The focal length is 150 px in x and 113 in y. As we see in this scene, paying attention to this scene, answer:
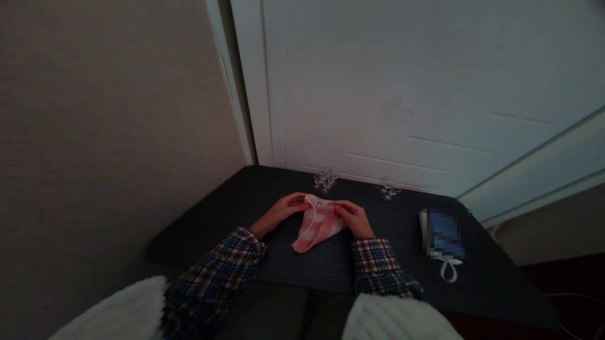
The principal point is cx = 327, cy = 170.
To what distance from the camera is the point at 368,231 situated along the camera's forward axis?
0.300 m

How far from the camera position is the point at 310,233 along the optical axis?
320mm

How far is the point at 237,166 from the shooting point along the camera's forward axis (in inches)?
19.11

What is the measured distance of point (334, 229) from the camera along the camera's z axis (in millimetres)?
349

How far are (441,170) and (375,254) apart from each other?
0.381 m

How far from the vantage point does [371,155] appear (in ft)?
1.493

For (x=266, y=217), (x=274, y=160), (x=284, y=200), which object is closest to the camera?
(x=266, y=217)

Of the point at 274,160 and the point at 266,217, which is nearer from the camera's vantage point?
the point at 266,217

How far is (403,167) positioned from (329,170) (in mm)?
233

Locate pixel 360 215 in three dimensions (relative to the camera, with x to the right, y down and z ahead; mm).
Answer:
(72, 130, 327)

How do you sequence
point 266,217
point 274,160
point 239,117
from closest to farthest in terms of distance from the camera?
point 266,217 < point 239,117 < point 274,160

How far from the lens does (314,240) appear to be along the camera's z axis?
0.309m

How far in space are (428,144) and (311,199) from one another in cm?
36.7

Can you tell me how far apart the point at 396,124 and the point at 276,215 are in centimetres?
40.1

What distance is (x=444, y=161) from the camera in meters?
0.435

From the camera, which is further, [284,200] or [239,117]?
[239,117]

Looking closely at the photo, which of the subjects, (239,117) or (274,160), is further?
(274,160)

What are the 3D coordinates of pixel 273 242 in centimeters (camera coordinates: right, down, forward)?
(-11.6, 20.5, 32.2)

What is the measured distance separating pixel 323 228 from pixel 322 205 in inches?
2.65

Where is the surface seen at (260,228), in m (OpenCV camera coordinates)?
(-0.131, 0.148, 0.289)

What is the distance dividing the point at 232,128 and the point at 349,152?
1.112 ft

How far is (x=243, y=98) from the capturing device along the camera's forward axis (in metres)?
0.372

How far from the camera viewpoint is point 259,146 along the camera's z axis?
1.594ft
